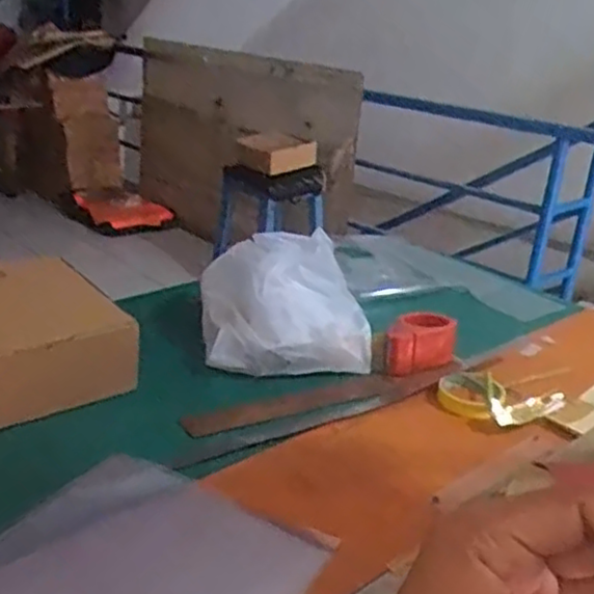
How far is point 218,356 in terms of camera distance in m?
1.046

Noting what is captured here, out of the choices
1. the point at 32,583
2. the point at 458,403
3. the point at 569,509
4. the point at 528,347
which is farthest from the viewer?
the point at 528,347

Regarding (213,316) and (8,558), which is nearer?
(8,558)

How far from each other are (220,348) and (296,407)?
0.140 metres

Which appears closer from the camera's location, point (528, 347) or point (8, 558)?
point (8, 558)

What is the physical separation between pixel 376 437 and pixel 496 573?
69.4 centimetres

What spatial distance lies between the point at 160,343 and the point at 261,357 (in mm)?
284

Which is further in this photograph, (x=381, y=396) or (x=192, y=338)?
(x=192, y=338)

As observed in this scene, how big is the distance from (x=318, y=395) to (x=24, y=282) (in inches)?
17.98

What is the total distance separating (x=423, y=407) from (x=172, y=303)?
1.650 feet

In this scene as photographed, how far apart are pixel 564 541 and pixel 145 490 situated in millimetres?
621

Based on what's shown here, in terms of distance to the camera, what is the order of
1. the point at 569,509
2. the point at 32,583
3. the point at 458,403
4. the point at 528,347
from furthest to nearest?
1. the point at 528,347
2. the point at 458,403
3. the point at 32,583
4. the point at 569,509

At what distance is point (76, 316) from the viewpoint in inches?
46.26

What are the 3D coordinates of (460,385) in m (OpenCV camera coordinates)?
(0.234, 0.127, 1.068)

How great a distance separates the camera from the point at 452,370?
1.107 meters

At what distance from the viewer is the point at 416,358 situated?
1103 mm

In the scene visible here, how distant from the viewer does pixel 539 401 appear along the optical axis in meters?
1.043

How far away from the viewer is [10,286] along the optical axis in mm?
1070

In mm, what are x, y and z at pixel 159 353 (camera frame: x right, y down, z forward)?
(-231, 95, 1250)

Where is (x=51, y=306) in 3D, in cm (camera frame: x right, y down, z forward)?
(-37.8, 1.5, 114.6)

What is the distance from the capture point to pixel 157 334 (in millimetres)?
1289

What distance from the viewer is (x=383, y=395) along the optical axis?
1040 mm

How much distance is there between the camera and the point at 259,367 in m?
1.060
